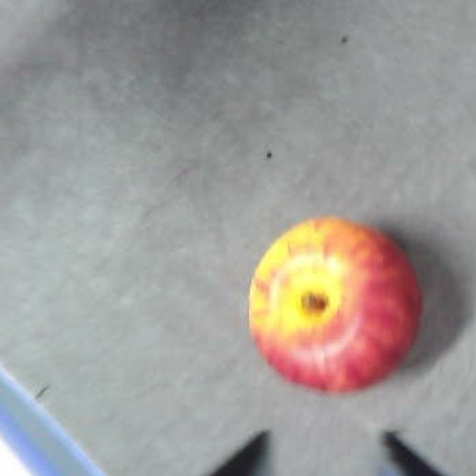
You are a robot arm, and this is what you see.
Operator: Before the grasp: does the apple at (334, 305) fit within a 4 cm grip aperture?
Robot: No
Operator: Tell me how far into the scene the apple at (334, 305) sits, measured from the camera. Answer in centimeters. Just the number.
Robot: 24.9
